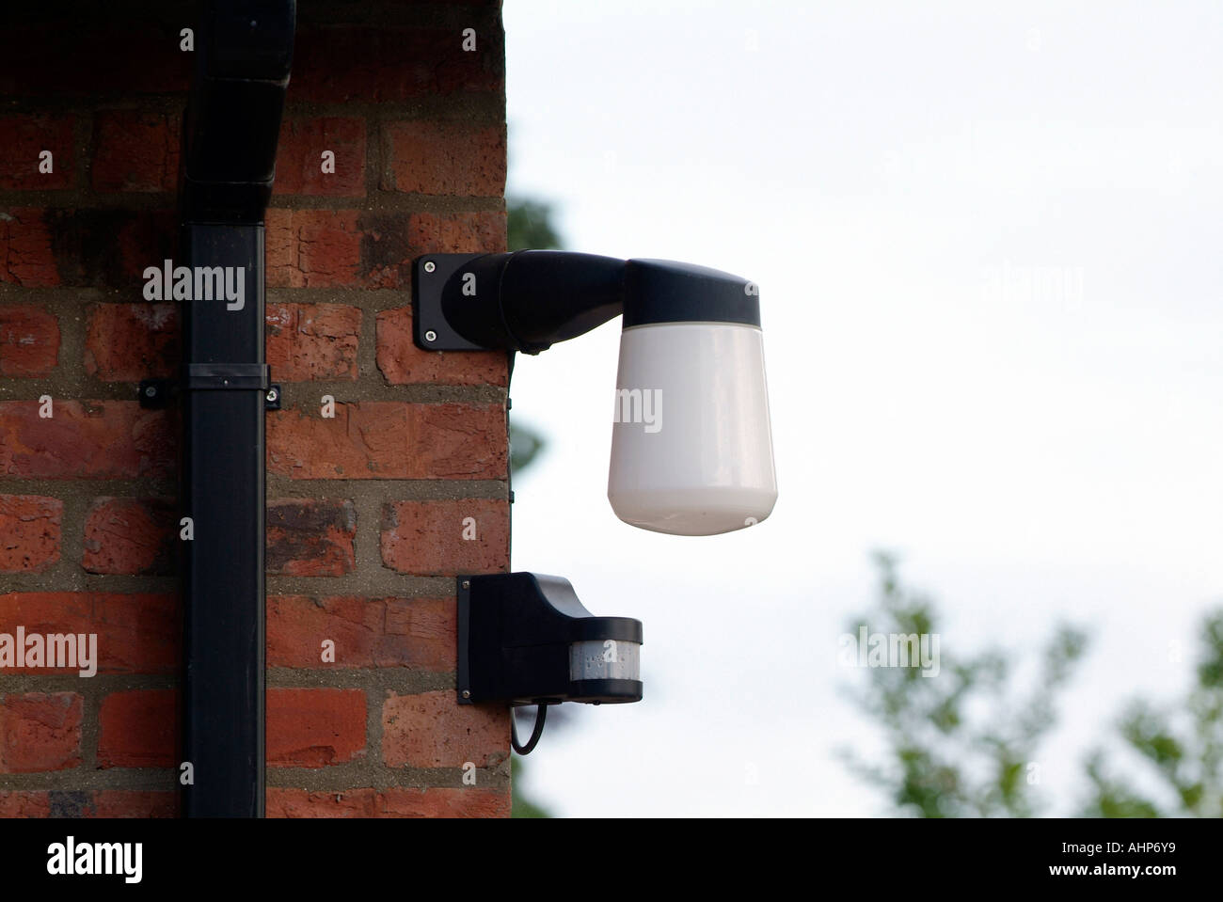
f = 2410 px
> Pick the larger object: the red brick at column 389, row 802 or the black lamp housing at column 563, row 297. Answer in a sentence.
The black lamp housing is the larger one.
> Determine the length of the security light at column 659, row 375. Tell me briefly.
About 0.32 m.
> dist the security light at column 659, row 375 to the black lamp housing at column 563, row 297? Answer in a sentence.
It comes to 0.13 m.
> longest dimension the lamp mounting plate at column 432, row 303
Tell me briefly.
Estimated 0.08 m.
> Give me a length estimate for the sensor lens at column 604, row 660. Tell me briefly.
around 0.06 m
